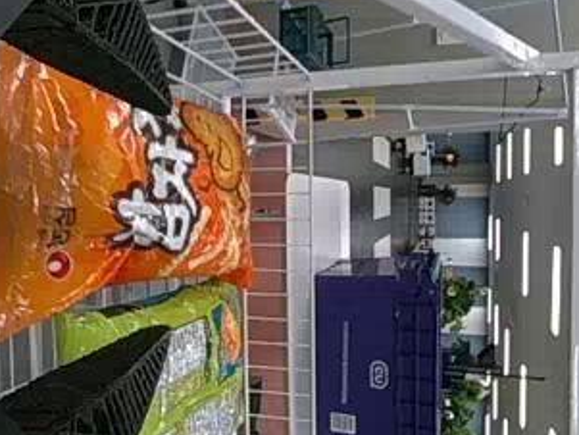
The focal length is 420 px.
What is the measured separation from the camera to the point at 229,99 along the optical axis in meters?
0.468

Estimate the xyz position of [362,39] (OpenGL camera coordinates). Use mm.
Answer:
(360, 871, -2010)

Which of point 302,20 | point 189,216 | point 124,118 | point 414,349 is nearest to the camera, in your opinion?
point 124,118

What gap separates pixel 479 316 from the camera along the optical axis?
7.326 m

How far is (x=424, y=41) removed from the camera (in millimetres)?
1894

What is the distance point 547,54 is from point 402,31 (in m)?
1.774

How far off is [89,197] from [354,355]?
3.090 ft

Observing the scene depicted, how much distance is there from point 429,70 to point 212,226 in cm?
25.3

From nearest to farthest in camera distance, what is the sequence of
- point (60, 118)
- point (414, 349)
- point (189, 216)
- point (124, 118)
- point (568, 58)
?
point (60, 118), point (124, 118), point (189, 216), point (568, 58), point (414, 349)

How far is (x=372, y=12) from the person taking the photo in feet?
6.502

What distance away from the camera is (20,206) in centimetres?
20.7

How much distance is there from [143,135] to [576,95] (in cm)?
35.3

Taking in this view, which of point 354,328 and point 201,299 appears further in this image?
point 354,328

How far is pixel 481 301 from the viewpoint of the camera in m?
7.323

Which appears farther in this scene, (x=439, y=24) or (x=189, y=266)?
(x=189, y=266)

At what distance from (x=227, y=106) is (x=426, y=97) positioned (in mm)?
1668

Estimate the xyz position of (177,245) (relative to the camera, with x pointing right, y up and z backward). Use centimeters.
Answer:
(-7.2, -1.8, -28.1)

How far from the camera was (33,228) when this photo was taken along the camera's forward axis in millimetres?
211

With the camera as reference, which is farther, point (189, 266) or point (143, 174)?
point (189, 266)

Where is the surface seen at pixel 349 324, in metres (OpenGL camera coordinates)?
(0.154, -0.274, -1.055)

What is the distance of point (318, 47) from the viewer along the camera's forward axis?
6.144 ft

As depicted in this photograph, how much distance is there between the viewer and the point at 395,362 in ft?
3.296

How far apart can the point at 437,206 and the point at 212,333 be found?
26.665 ft
